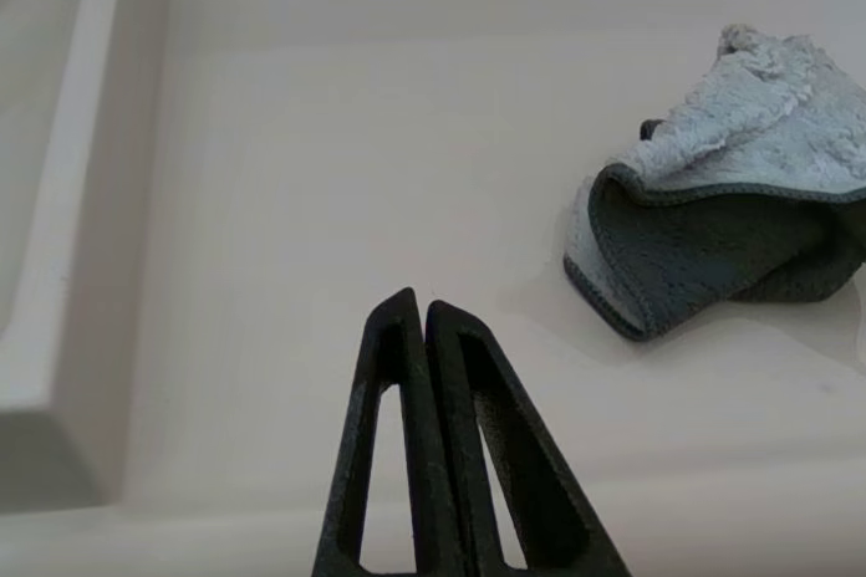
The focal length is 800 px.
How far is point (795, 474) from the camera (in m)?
0.249
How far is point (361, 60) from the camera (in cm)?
35.7
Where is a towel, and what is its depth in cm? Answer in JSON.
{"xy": [747, 207], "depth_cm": 25.9}
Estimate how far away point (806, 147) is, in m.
0.255
